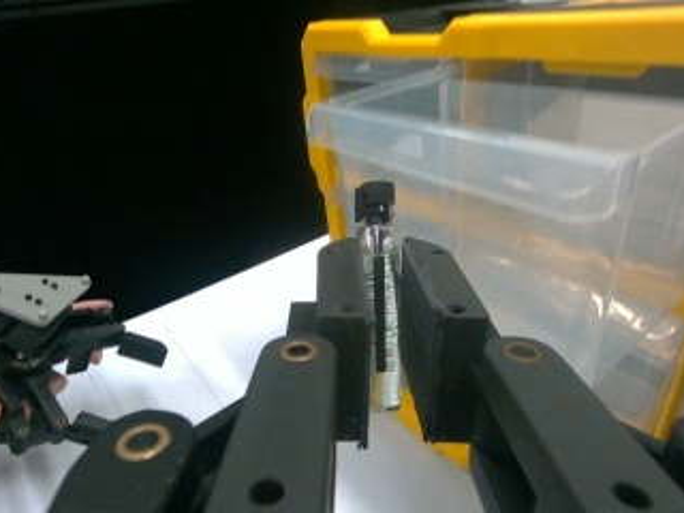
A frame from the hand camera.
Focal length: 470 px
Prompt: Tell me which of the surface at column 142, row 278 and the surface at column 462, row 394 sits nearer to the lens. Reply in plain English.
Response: The surface at column 462, row 394 is closest.

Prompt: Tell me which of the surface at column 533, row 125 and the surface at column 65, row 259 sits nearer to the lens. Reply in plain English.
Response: The surface at column 533, row 125 is closest.

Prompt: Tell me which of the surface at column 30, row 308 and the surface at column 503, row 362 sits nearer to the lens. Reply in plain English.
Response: The surface at column 503, row 362 is closest.

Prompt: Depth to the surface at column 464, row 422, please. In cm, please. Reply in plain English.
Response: I'd estimate 7.9 cm.

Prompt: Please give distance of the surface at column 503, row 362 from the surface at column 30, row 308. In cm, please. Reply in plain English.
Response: Somewhere around 34.5 cm.

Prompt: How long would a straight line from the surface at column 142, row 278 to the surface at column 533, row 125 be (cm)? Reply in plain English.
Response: About 128.2 cm, straight-line.

